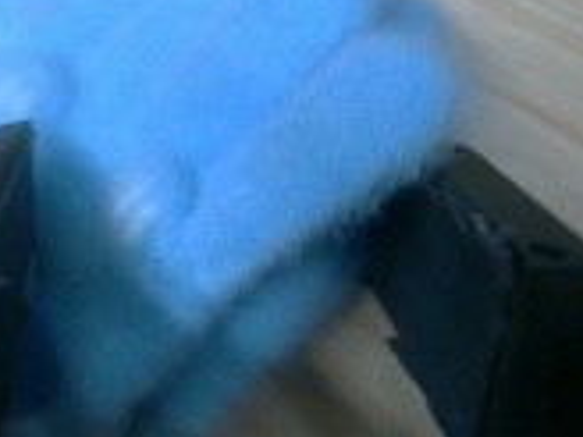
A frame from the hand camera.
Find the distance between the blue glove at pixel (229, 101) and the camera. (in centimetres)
Close to 8.5 cm.
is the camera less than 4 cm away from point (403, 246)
no
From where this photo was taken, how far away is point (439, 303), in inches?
Depth: 3.3 in.
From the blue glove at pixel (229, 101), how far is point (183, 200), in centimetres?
It comes to 1.3 cm.
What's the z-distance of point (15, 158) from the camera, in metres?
Around 0.081 m.
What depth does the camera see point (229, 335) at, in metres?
It's about 0.083 m away.
